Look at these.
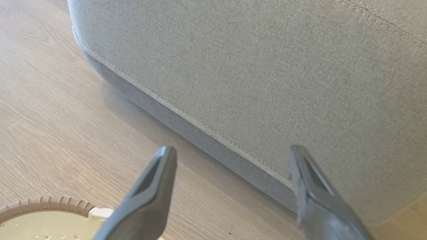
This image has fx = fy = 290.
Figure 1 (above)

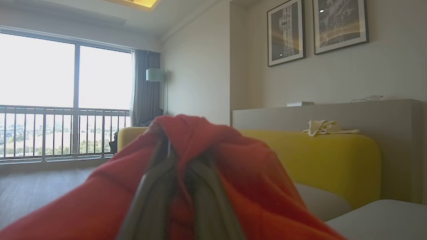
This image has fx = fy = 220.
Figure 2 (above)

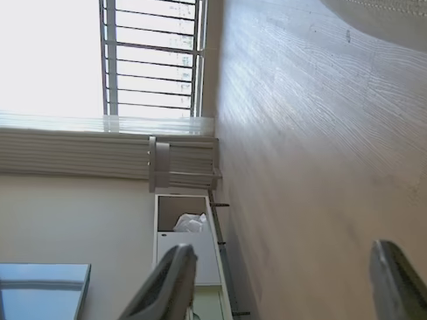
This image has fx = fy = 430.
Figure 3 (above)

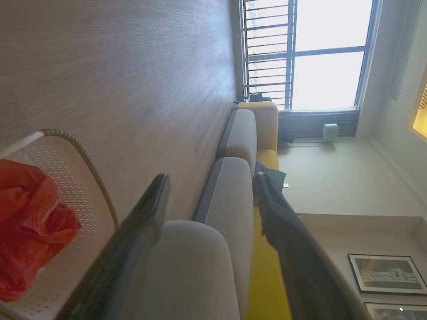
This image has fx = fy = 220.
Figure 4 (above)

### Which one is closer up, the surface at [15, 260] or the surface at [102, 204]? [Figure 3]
The surface at [15, 260]

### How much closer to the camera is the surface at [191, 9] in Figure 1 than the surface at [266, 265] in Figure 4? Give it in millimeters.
1284 mm

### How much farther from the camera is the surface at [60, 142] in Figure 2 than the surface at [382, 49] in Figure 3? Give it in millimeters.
2211 mm

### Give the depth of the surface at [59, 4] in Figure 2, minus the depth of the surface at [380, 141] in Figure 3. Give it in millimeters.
1802 mm

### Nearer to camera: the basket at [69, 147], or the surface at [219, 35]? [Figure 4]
The basket at [69, 147]

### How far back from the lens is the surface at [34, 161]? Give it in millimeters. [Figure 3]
Roughly 3759 mm

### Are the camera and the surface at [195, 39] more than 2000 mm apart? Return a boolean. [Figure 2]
True

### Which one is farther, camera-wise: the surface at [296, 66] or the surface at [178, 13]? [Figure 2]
The surface at [178, 13]

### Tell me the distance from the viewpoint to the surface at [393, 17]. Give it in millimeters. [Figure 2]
Roughly 1588 mm

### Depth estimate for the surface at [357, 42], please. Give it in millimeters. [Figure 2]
Roughly 1766 mm

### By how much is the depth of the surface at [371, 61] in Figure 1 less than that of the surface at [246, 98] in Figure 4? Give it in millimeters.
3225 mm

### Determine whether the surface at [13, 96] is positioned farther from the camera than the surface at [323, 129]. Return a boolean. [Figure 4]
False

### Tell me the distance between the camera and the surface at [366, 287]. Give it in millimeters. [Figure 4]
Roughly 1931 mm

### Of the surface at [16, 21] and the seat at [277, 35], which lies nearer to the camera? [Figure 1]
The seat at [277, 35]

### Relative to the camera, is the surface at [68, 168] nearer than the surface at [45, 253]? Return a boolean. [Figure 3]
False

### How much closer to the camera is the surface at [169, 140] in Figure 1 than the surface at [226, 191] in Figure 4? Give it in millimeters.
1015 mm

